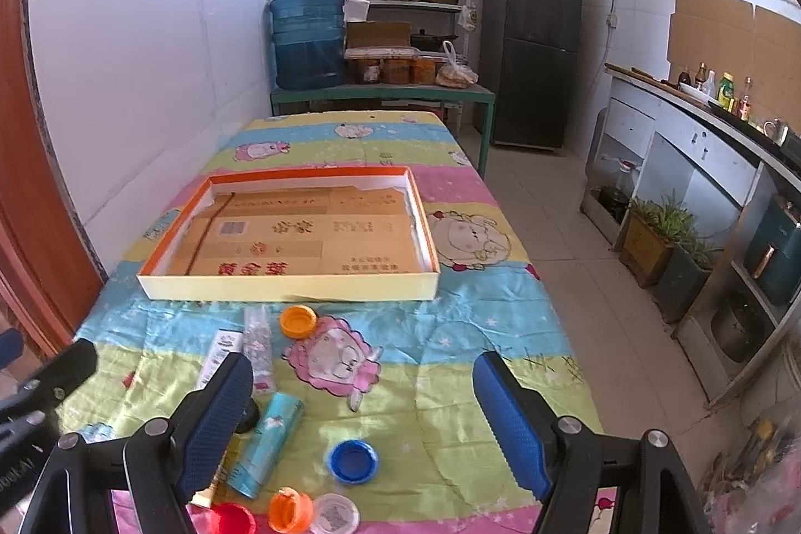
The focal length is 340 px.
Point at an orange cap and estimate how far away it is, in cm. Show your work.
Pixel: (297, 321)
Edges: (279, 322), (317, 322)
Apparent size = 317 − 279 = 38 px
Physical size ≈ 3.4 cm
Depth = focal length × physical size / apparent size = 340 × 3.4 / 38 = 30.4 cm
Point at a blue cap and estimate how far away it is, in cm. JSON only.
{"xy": [352, 460], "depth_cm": 19.8}
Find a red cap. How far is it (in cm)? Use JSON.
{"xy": [231, 523], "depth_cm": 15.6}
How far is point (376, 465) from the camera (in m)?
0.188
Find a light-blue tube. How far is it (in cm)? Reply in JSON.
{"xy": [267, 443], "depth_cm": 19.8}
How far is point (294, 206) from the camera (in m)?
0.440
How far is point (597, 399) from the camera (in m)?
0.717
